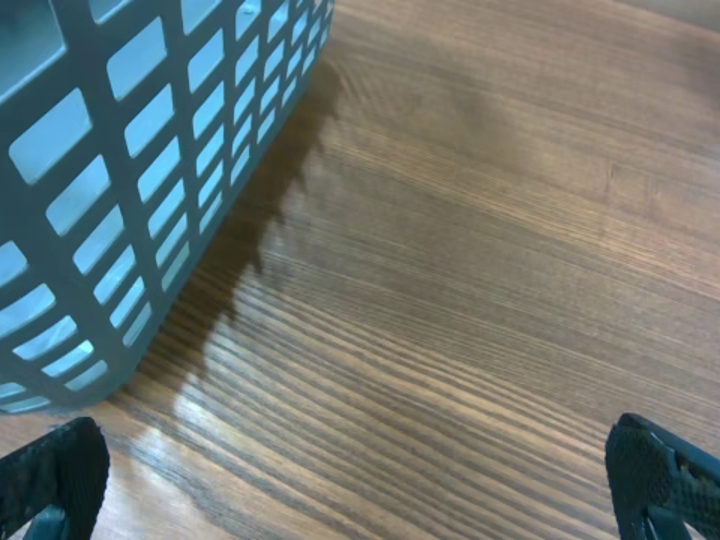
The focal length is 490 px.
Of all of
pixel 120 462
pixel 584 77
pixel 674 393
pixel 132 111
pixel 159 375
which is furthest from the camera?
pixel 584 77

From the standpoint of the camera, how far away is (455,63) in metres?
0.445

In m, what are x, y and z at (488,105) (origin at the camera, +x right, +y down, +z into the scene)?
(0.110, -0.141, 0.417)

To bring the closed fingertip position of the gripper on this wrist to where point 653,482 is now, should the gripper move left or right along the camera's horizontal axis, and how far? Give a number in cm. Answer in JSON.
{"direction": "right", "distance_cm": 4.8}

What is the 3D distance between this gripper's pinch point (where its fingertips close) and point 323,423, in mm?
167

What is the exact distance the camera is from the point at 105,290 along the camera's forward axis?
177 mm

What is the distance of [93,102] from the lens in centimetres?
12.6

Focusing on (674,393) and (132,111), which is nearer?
(132,111)

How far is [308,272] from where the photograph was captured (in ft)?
0.995

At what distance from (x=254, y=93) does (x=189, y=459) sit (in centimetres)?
18.4

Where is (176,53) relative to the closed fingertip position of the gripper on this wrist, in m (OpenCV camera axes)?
(-0.057, -0.103, 0.058)

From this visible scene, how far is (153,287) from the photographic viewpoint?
0.221m

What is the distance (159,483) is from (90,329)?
0.309 feet

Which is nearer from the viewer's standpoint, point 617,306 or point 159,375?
point 159,375

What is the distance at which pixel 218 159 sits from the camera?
233mm

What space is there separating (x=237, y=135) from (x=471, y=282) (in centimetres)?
16.8

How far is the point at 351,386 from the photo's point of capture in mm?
267

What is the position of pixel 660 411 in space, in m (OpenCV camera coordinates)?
(0.175, 0.082, 0.280)

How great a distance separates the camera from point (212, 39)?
6.84 inches

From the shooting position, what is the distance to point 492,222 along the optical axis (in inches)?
13.54

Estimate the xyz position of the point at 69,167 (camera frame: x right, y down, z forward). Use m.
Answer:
(-0.077, -0.027, 0.128)

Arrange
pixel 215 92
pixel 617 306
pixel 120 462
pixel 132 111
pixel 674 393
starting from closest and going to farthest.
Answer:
pixel 132 111
pixel 215 92
pixel 120 462
pixel 674 393
pixel 617 306

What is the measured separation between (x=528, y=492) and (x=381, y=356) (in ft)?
0.339

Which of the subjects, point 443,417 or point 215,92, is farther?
point 443,417

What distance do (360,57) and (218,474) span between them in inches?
14.04

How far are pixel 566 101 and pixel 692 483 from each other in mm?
429

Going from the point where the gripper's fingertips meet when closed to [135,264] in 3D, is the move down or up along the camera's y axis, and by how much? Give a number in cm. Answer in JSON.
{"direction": "up", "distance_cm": 3.6}
